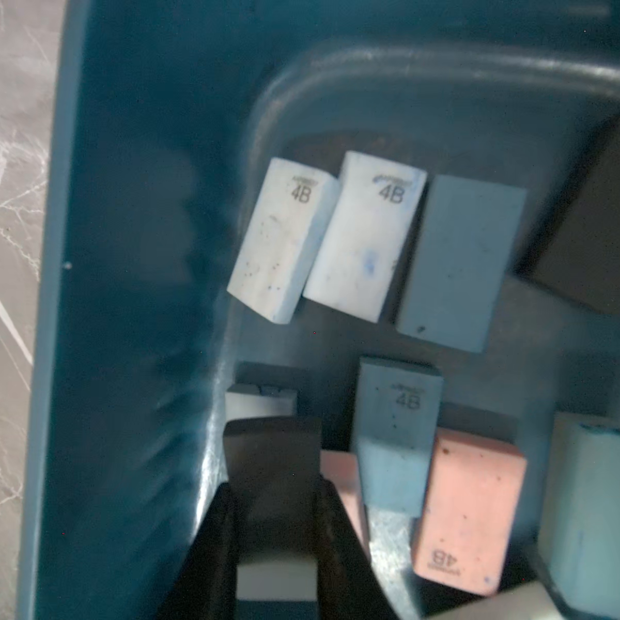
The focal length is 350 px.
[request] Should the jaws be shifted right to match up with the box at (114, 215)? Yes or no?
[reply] No.
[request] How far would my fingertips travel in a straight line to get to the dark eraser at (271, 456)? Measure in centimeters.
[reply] 1.7
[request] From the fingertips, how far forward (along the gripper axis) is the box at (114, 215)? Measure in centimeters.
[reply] 1.5
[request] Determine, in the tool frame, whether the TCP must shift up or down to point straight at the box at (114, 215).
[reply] up
